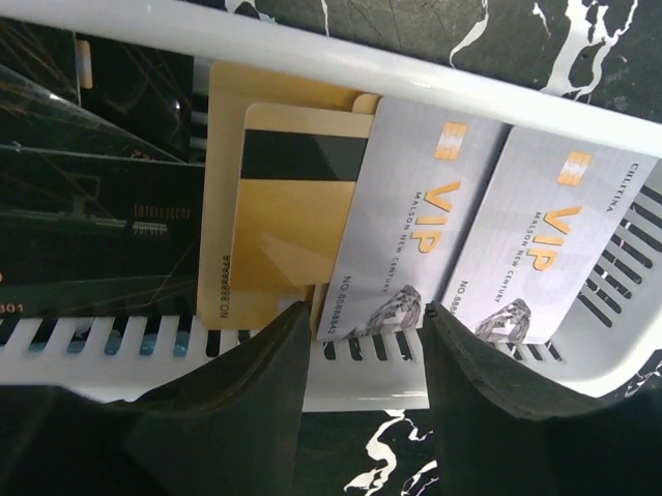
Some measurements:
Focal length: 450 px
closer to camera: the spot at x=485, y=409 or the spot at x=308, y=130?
the spot at x=485, y=409

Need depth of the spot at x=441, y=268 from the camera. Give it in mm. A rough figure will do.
approx. 147 mm

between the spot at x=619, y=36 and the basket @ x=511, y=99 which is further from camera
the spot at x=619, y=36

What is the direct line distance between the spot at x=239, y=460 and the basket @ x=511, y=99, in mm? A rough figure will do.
approx. 92 mm

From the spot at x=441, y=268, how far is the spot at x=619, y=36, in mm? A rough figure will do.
approx. 93 mm

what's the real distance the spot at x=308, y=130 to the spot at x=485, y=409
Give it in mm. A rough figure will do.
approx. 77 mm

